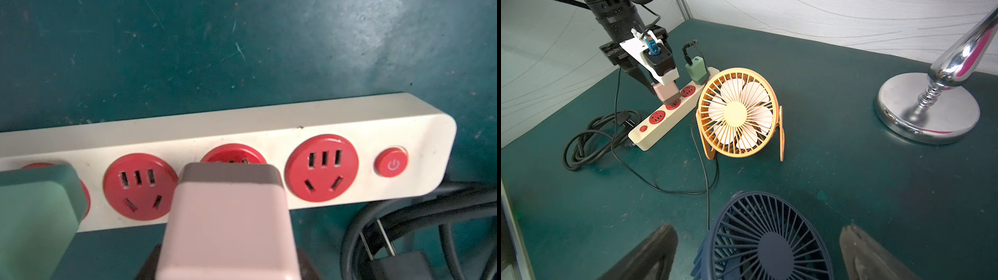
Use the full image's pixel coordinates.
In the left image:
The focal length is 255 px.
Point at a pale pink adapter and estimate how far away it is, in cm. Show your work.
Pixel: (222, 231)
Edge pixels: (164, 234), (299, 268)
Apparent span = sqrt((299 - 164)^2 + (268 - 234)^2) = 139 px
Real span: about 4.0 cm
Depth = focal length * real span / apparent span = 255 * 4.0 / 139 = 7.3 cm
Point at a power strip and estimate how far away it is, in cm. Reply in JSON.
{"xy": [262, 128], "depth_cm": 11.9}
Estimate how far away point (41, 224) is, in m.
0.089
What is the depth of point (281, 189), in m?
0.093
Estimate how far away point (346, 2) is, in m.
0.124
